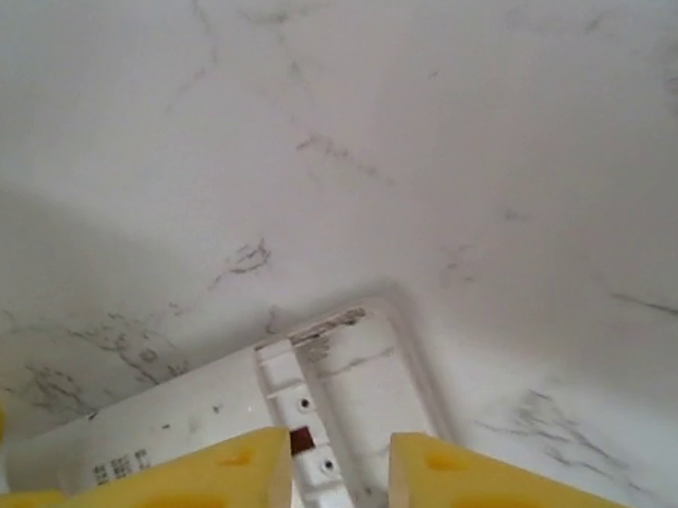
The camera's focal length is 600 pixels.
### Between point 156,132 and point 600,353, which is at greater depth? Reply in plain English.
It would be point 156,132.

### What's the depth of point 144,502 in this frame, in cm? A rough figure will do. Reply in plain English.
It's roughly 7 cm from the lens.

### Okay, point 336,265 versus point 24,183: which one's closer to the camera? Reply in plain English.
point 336,265

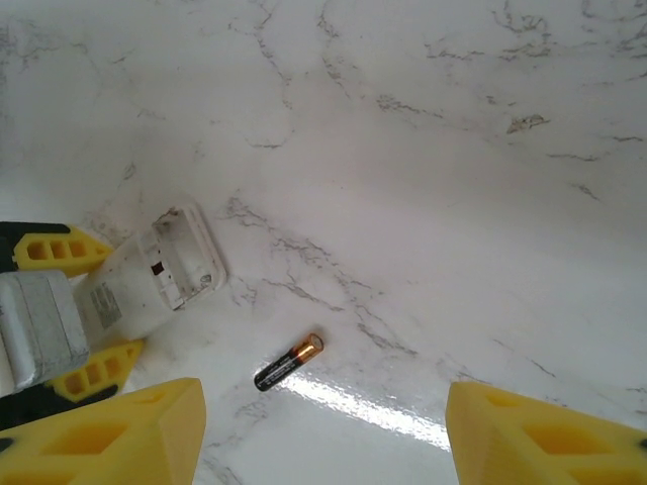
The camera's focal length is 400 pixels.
### Between point 83,182 and point 432,105, which is at greater depth? Reply in plain English.
It would be point 83,182.

### What's the depth of point 274,165 in this frame, in cm? A rough figure will do. Reply in plain English.
It's roughly 20 cm from the lens.

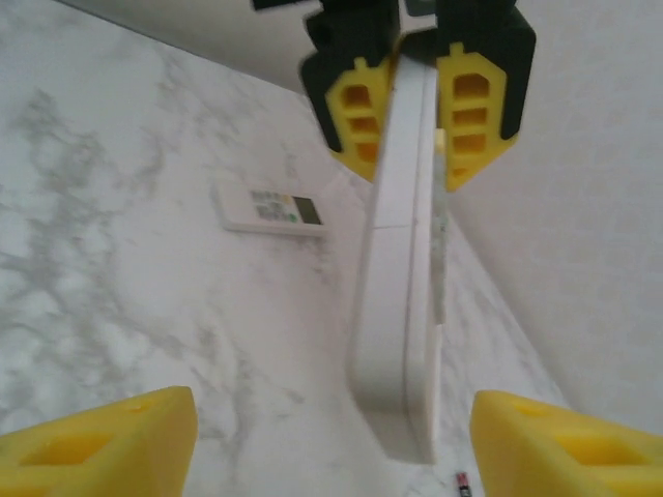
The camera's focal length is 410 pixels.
### What's the depth of point 582,327 in this frame, in cm? A rough figure will do. Reply in plain English.
It's roughly 56 cm from the lens.

